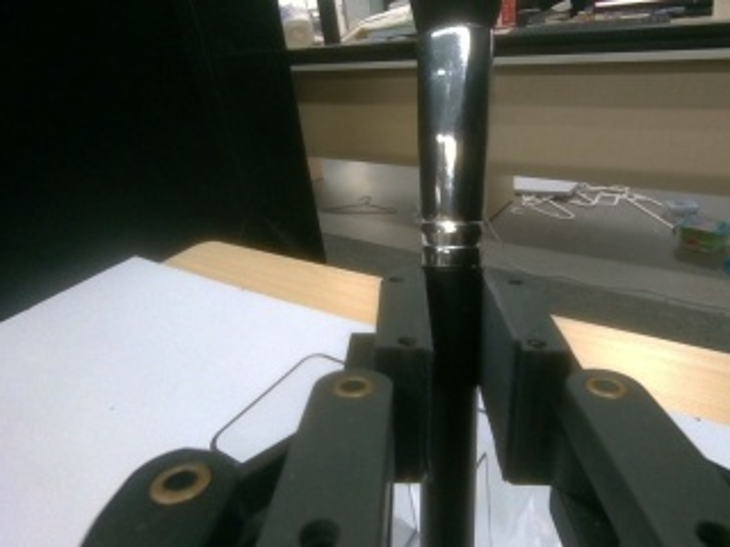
Q1. At which pixel can you see a polished silver ferrule, and how far away, in mm? If something is missing from the image, reply 'N/A'.
A1. (452, 126), 91 millimeters

Q2. If I'm looking through this camera, how far away is the spot at (44, 338)? In mm, please.
A2. Estimated at 481 millimeters.

Q3. Work out how far the spot at (539, 167) is from the camera's viewpoint. In mm, please.
A3. The depth is 1592 millimeters.

